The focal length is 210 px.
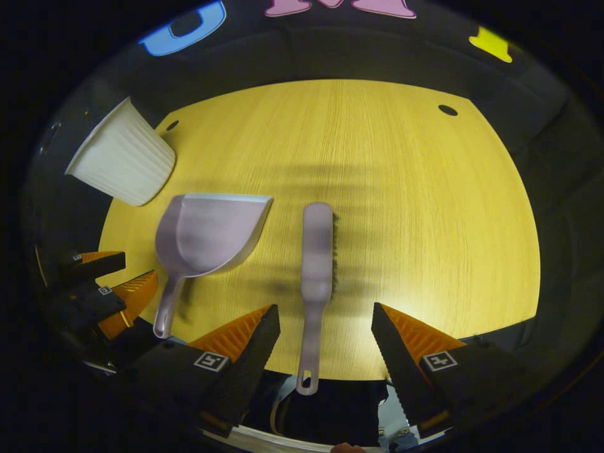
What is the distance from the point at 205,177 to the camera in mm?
323

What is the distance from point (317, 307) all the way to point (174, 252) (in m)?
0.234

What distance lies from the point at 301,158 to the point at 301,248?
160 millimetres

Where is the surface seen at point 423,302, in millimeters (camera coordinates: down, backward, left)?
(107, -199, -147)

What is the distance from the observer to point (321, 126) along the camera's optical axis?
317mm

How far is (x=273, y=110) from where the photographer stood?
362 mm

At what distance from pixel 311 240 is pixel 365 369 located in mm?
200

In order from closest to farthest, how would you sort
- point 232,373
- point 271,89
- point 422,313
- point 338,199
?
point 232,373 < point 422,313 < point 338,199 < point 271,89

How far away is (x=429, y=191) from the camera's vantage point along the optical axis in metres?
0.243

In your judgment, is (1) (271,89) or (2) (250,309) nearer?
(2) (250,309)

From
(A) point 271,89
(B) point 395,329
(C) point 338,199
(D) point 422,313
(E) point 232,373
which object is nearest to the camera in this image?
(E) point 232,373

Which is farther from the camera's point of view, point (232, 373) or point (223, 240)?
point (223, 240)

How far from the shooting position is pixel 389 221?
0.796 ft

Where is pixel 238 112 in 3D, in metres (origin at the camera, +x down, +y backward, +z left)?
(-0.303, -0.386, 0.157)

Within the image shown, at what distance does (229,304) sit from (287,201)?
7.11 inches

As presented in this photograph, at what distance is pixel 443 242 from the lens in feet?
0.711

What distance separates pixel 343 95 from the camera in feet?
1.139

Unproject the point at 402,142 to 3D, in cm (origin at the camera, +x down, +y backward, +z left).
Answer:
(-16.1, -27.9, -16.3)

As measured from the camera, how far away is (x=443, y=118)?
0.287 metres

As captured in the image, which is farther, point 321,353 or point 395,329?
point 321,353

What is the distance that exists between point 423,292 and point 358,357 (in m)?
0.123

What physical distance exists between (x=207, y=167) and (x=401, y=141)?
345mm

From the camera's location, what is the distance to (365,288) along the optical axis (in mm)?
221
